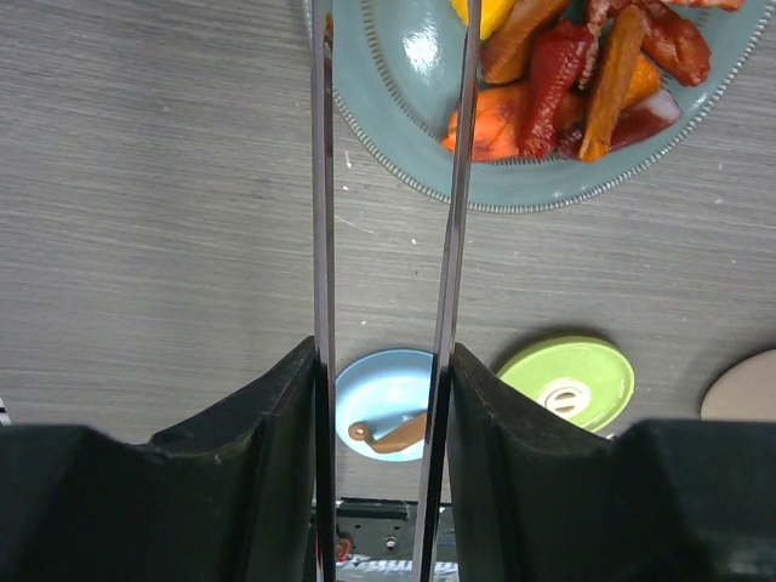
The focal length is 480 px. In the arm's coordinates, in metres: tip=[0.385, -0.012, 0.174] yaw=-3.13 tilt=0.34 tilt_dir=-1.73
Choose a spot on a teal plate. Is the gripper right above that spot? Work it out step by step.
Teal plate: pixel (397, 47)
Where the gripper would land: (368, 184)
Offset right in the image ≈ 0.014 m
Offset up in the image ≈ 0.074 m
Image right, in the arm's axes = (cos(yaw), sin(yaw)) = (cos(-3.13), sin(-3.13)) = (-1.000, -0.012)
Image up, in the arm's axes = (-sin(yaw), cos(yaw)) = (0.012, -1.000)
Move = offset right × image right + offset up × image up = 0.014 × (-1.000, -0.012) + 0.074 × (0.012, -1.000) = (-0.013, -0.074) m
New position = tip + move = (0.385, -0.012) + (-0.013, -0.074) = (0.372, -0.086) m
Length of the move = √((-0.013)² + (-0.074)²) = 0.075 m
Lined up (within 0.02 m)? 0.075 ≥ 0.02, so no
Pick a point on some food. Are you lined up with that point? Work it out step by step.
Food: pixel (588, 100)
Where the gripper would land: (368, 184)
Offset right in the image ≈ 0.109 m
Offset up in the image ≈ 0.054 m
Image right, in the arm's axes = (cos(yaw), sin(yaw)) = (cos(-3.13), sin(-3.13)) = (-1.000, -0.012)
Image up, in the arm's axes = (-sin(yaw), cos(yaw)) = (0.012, -1.000)
Move = offset right × image right + offset up × image up = 0.109 × (-1.000, -0.012) + 0.054 × (0.012, -1.000) = (-0.108, -0.055) m
New position = tip + move = (0.385, -0.012) + (-0.108, -0.055) = (0.277, -0.067) m
Length of the move = √((-0.108)² + (-0.055)²) = 0.121 m
Lined up (within 0.02 m)? 0.121 ≥ 0.02, so no
